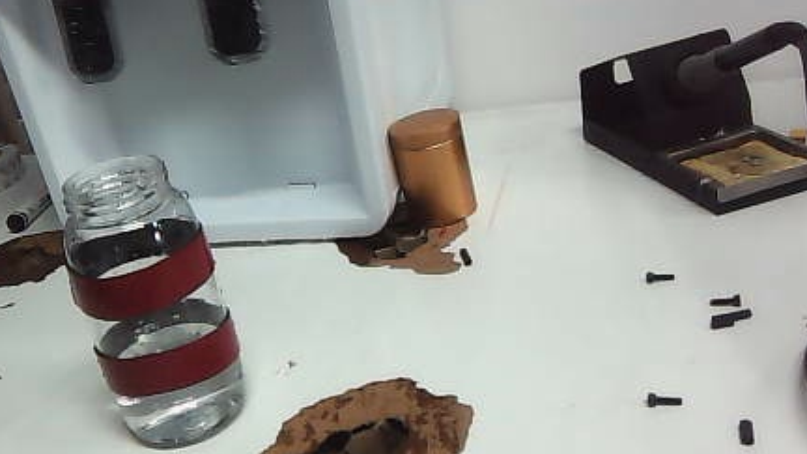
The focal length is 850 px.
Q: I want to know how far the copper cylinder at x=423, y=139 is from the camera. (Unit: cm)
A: Approx. 53.1 cm.
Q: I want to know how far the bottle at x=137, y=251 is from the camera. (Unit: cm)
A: Approx. 36.0 cm.
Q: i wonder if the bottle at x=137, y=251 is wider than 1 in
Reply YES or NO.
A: YES.
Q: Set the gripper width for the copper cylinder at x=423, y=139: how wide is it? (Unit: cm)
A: Approx. 4.5 cm.
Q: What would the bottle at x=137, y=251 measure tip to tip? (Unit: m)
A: Approx. 0.135 m.
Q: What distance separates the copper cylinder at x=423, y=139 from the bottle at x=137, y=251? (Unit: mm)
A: Approx. 237 mm.
